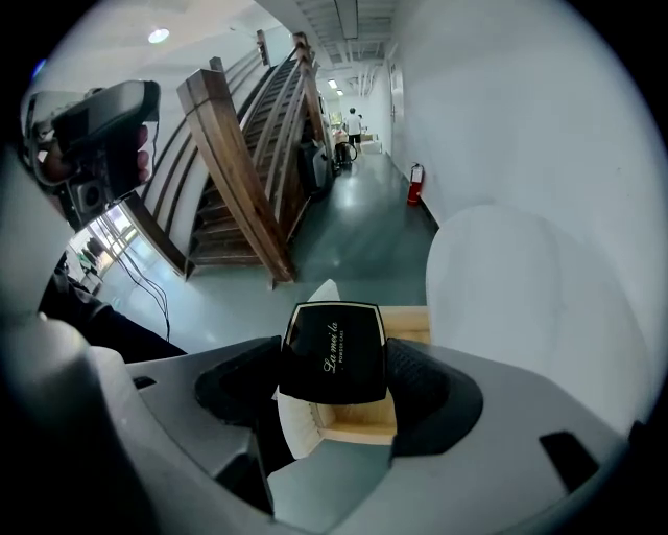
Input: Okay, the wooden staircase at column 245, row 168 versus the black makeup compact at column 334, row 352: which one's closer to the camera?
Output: The black makeup compact.
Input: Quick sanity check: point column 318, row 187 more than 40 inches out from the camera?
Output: Yes.
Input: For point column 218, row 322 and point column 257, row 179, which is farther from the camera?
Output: Point column 218, row 322.
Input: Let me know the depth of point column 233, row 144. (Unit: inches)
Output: 20.6 inches.
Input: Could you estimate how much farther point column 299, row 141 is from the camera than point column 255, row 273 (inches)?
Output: 10.6 inches.
